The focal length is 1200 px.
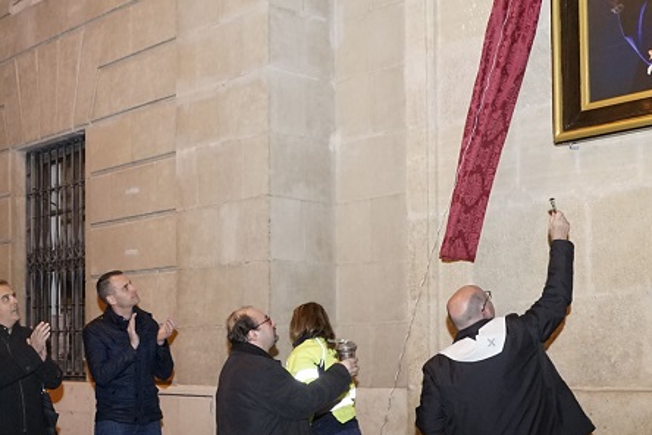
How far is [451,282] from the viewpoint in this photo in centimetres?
845

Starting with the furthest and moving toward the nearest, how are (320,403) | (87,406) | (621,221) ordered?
(87,406), (621,221), (320,403)

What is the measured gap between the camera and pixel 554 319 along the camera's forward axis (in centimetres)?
635

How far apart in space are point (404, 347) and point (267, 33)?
2664 mm

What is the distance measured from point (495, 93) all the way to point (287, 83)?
83.8 inches

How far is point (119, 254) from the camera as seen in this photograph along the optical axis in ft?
36.5

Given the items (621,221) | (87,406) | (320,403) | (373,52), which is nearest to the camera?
(320,403)

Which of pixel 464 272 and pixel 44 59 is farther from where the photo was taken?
pixel 44 59

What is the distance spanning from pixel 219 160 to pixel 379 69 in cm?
150

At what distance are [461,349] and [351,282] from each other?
11.9 ft

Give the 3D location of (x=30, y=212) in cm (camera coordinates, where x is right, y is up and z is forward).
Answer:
(-320, 5, 1283)

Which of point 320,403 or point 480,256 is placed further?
point 480,256

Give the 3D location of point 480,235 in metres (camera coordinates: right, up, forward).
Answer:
(1.05, -0.12, 8.28)

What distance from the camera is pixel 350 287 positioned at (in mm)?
9736

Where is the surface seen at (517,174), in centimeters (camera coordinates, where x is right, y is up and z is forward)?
(127, 29, 808)

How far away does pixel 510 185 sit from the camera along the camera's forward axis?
26.7 feet

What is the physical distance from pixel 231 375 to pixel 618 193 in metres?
2.80

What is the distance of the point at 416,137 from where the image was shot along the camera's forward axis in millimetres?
8676

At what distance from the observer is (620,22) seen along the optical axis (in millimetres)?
7460

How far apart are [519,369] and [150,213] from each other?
209 inches

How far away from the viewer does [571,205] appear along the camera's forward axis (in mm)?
7762

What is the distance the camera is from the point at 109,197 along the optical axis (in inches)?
444

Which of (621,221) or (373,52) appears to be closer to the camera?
(621,221)
